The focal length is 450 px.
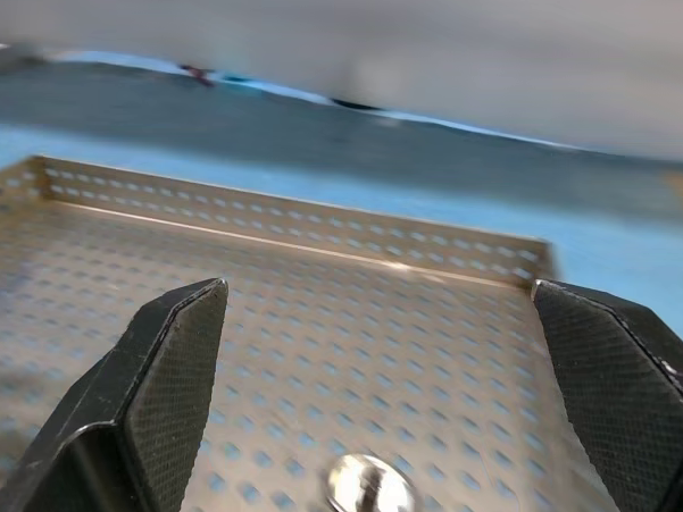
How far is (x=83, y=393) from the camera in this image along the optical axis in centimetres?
5.9

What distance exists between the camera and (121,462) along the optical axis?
0.058 m

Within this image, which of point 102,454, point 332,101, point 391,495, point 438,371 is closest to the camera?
point 102,454

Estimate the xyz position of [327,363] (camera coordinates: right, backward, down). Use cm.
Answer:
(-0.8, -25.0, 6.0)

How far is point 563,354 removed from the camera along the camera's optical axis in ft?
0.302

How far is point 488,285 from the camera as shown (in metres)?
0.314

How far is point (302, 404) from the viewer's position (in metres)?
0.228

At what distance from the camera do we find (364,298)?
29.7 cm

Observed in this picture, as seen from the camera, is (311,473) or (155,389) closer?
(155,389)

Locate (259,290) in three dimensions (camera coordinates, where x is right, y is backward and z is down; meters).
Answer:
(-0.054, -0.297, 0.022)

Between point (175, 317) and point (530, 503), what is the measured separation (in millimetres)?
184

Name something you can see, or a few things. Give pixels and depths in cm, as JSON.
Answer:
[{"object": "roller", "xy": [368, 490], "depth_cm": 19.2}]

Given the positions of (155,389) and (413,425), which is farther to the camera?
(413,425)

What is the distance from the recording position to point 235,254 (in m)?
0.327

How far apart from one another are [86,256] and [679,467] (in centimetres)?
33.7

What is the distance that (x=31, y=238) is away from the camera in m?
0.321

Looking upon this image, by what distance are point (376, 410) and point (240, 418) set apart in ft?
0.221

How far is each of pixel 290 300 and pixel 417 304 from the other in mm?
82
